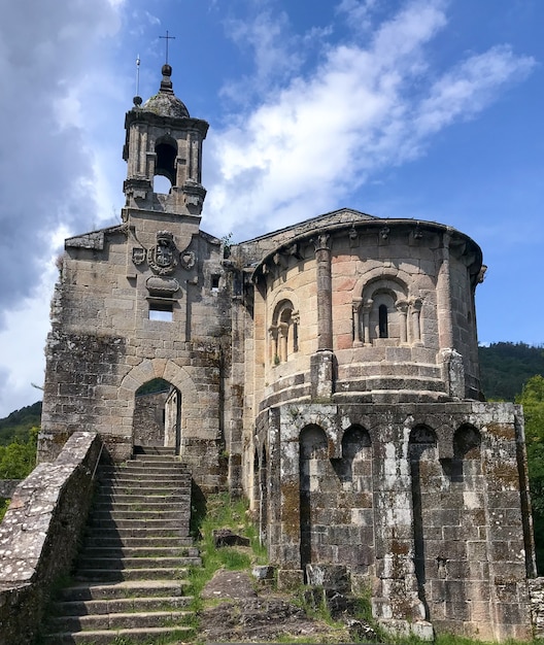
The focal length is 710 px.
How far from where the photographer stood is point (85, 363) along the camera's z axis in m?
17.9

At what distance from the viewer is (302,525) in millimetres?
12500

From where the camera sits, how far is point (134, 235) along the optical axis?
1906 cm

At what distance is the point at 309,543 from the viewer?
40.9 ft

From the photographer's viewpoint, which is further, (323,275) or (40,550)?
(323,275)

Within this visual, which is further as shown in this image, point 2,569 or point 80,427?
point 80,427

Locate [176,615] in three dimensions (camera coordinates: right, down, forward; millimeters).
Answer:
(-1500, 4614, 11211)

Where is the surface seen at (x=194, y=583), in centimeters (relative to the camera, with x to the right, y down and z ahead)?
(-137, 459, 1251)

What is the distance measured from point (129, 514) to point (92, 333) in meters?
5.28

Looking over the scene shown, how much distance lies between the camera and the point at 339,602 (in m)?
11.5

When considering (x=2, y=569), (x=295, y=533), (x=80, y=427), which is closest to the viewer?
(x=2, y=569)

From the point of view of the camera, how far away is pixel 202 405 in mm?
18422

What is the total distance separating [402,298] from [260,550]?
5733mm

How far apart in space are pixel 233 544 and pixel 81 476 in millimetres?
3413

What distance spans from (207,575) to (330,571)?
2.42 meters

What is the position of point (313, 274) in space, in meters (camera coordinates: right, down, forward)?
(0.87, -1.00, 14.80)

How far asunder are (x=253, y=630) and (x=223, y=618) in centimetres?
59

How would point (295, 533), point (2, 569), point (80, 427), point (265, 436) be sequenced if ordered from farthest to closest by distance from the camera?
point (80, 427)
point (265, 436)
point (295, 533)
point (2, 569)

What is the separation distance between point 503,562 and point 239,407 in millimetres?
8030

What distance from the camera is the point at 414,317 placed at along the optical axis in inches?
556

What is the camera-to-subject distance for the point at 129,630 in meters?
10.9

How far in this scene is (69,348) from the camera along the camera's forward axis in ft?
58.6

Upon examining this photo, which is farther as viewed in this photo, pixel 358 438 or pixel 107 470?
pixel 107 470
